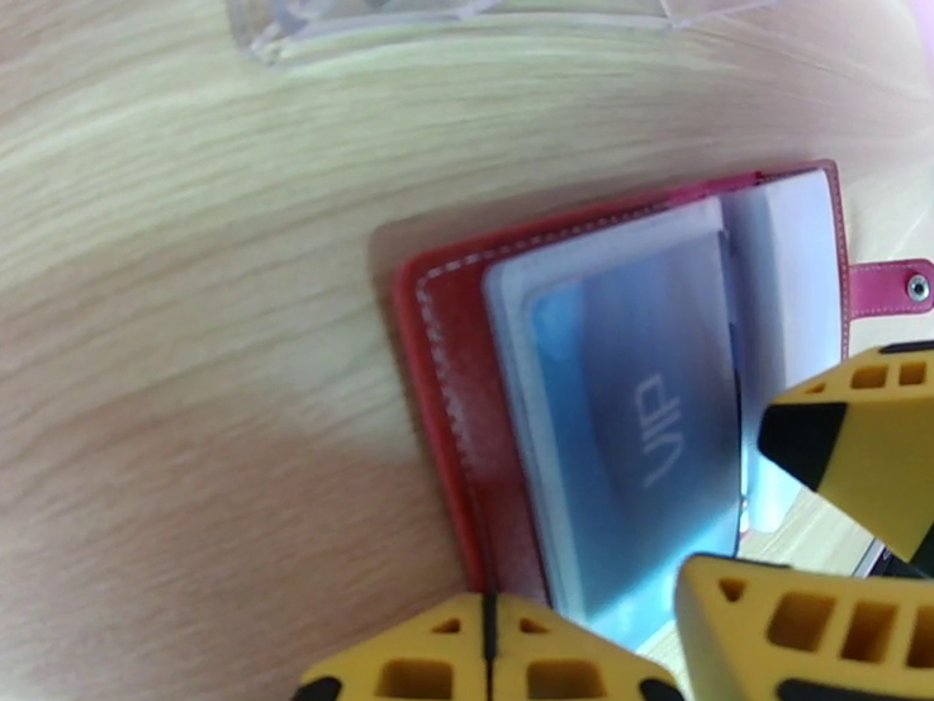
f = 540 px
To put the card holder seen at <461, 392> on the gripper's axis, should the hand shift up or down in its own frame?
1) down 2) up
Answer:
2
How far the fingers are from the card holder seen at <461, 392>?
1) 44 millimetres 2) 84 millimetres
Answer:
1
